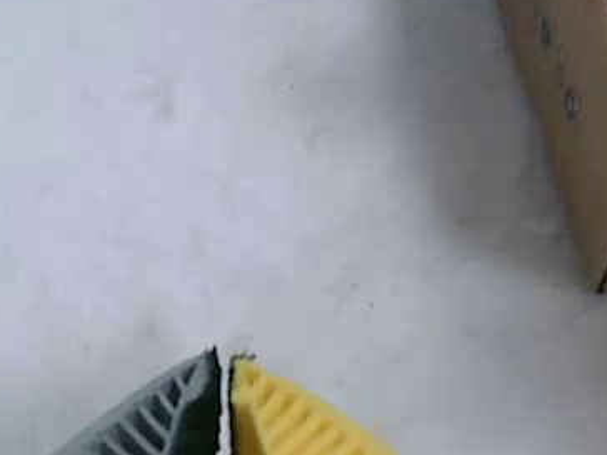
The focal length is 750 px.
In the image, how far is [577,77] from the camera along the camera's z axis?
0.193m

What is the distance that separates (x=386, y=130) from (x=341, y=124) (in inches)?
0.57

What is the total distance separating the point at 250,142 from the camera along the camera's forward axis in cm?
23.8

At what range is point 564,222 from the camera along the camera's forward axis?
0.210 meters

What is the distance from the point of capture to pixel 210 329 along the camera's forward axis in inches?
8.14

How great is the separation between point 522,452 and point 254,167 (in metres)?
0.112

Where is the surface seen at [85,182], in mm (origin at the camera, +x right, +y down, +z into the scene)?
(-70, -15, 240)

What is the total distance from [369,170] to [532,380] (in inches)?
3.02

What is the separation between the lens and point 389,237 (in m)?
0.213

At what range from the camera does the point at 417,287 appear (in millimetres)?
204

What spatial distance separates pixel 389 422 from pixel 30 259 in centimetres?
11.9

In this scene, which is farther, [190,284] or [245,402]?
[190,284]

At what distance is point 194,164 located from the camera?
23.8 centimetres

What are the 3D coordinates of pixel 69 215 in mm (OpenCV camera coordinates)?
(-74, -4, 234)

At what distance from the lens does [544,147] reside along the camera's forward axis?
224mm

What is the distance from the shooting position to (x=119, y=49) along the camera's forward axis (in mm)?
269

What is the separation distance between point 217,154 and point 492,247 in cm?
8.9

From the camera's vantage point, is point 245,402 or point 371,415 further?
point 371,415

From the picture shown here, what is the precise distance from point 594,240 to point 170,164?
0.126 metres

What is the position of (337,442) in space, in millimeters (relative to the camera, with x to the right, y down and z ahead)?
(5, 32, 112)
